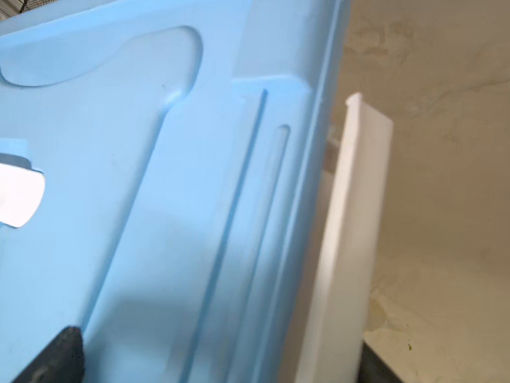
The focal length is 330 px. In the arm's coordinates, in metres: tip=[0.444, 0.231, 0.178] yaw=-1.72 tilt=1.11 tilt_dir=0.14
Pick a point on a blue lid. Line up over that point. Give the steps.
Blue lid: at (156, 88)
Spot straight below the gripper: (204, 351)
Offset right in the picture ≈ -0.012 m
Offset up in the picture ≈ 0.086 m
Picture right, in the arm's axes = (cos(yaw), sin(yaw)) = (cos(-1.72), sin(-1.72)) = (-0.149, -0.989)
Picture up, in the arm's axes = (-sin(yaw), cos(yaw)) = (0.989, -0.149)
Move = offset right × picture right + offset up × picture up = -0.012 × (-0.149, -0.989) + 0.086 × (0.989, -0.149) = (0.087, -0.001) m
Target = tip + move = (0.444, 0.231) + (0.087, -0.001) = (0.531, 0.230) m
Length of the move = √(0.087² + (-0.001)²) = 0.087 m
Lined up to begin with (within 0.02 m)? 0.087 ≥ 0.02, so no
